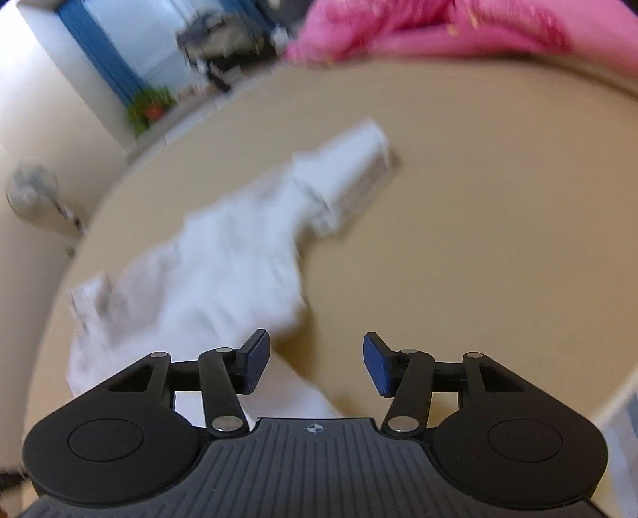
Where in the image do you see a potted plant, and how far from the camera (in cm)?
[147,111], 180.9 cm

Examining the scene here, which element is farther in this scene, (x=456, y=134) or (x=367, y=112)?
(x=367, y=112)

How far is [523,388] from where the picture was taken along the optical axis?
0.062 meters

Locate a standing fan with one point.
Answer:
(31, 191)

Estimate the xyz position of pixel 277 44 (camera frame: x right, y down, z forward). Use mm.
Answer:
(-272, -1459, 1558)

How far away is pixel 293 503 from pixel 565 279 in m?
0.241

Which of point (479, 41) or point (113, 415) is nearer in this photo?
point (113, 415)

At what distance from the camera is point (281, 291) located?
273 millimetres

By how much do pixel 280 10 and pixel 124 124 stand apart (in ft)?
4.746

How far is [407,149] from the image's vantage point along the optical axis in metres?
0.358

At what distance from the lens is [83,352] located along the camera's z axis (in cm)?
37.0

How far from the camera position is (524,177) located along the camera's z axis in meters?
0.248

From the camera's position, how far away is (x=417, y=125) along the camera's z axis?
386 mm

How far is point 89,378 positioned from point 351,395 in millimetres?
395

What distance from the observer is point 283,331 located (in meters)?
0.250

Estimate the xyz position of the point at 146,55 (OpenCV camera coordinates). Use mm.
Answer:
(-1477, -1801, 1766)

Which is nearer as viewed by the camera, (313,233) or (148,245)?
(313,233)

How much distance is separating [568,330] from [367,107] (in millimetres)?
487

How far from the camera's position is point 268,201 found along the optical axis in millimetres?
369
